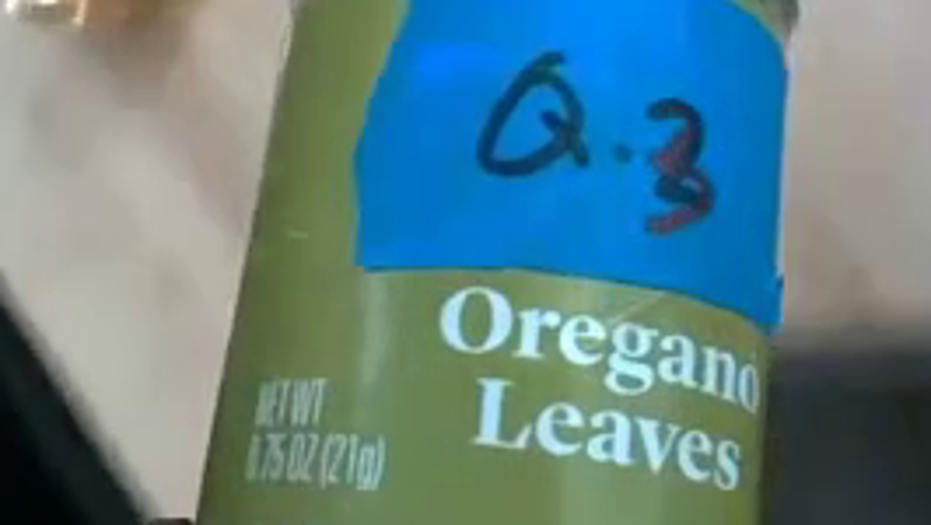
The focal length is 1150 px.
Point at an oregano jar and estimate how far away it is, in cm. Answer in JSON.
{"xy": [530, 358], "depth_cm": 7.8}
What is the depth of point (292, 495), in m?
0.080
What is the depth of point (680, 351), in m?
0.081
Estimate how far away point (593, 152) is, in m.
0.080
